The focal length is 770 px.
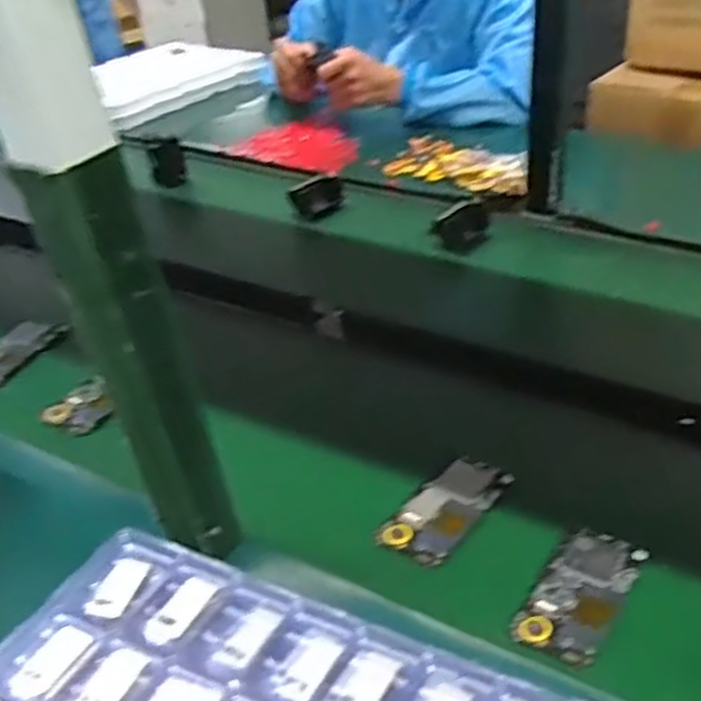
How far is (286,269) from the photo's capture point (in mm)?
1111

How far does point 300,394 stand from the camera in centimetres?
96.5

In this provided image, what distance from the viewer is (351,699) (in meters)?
0.416

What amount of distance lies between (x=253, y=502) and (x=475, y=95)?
0.981 metres

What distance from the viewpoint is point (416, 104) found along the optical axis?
1424 millimetres

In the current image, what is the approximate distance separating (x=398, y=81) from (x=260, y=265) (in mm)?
487

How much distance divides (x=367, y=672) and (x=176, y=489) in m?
0.196

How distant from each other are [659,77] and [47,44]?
1.252 meters

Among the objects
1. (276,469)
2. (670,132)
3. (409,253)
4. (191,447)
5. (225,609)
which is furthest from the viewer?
(670,132)

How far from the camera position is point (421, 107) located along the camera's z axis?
4.664ft

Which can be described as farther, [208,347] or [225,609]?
[208,347]

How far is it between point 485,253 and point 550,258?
0.276 ft

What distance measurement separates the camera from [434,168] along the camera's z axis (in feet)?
4.057

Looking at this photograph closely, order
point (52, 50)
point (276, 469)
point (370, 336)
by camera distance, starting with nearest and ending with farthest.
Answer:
point (52, 50) → point (276, 469) → point (370, 336)

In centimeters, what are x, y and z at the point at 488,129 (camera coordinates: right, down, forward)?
(24.7, -36.4, 141.3)

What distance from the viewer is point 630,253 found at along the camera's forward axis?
3.172 feet

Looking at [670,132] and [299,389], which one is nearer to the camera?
[299,389]

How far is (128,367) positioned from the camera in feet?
1.633

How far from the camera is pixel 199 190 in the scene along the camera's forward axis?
1.258 meters

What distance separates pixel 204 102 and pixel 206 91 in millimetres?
19

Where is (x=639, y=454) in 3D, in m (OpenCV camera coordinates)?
(0.287, 0.103, 0.731)

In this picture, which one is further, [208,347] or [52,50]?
[208,347]

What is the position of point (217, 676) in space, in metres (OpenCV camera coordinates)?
(-0.079, 0.196, 0.444)
